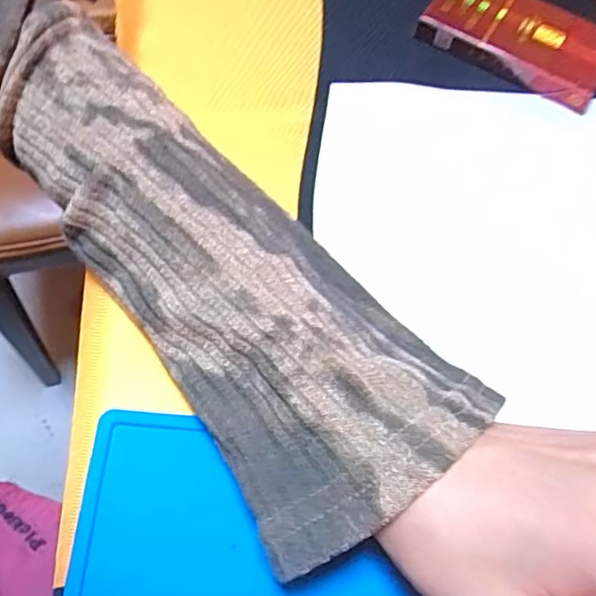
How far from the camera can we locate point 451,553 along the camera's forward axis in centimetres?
18.1

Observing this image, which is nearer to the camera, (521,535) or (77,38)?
(521,535)

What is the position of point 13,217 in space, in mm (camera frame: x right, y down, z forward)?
(-292, -82, 621)

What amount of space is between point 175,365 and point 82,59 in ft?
0.432

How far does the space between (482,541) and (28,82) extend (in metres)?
0.237

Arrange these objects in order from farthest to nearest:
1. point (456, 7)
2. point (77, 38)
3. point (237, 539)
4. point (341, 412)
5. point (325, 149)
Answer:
1. point (325, 149)
2. point (456, 7)
3. point (77, 38)
4. point (237, 539)
5. point (341, 412)

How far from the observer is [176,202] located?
0.744 ft

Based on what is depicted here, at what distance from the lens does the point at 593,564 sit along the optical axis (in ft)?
0.517

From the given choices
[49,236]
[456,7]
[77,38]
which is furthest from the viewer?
[49,236]

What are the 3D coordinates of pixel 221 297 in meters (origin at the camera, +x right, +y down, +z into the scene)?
(-0.027, 0.000, 0.216)

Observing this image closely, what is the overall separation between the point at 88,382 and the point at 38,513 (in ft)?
0.517

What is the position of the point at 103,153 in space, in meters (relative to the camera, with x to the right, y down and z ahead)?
(-0.076, -0.056, 0.236)

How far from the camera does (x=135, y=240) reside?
0.234 meters

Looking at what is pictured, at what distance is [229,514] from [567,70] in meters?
0.283

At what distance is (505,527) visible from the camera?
174mm

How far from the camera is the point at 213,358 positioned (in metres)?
0.228

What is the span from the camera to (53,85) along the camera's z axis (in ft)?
0.801

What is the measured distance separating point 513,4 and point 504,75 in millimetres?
43

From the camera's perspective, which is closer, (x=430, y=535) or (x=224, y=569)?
(x=430, y=535)

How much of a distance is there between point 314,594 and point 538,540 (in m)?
0.086

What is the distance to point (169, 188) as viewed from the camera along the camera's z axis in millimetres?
230

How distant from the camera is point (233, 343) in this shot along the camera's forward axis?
0.216 m

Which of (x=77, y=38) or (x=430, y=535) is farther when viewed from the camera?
(x=77, y=38)
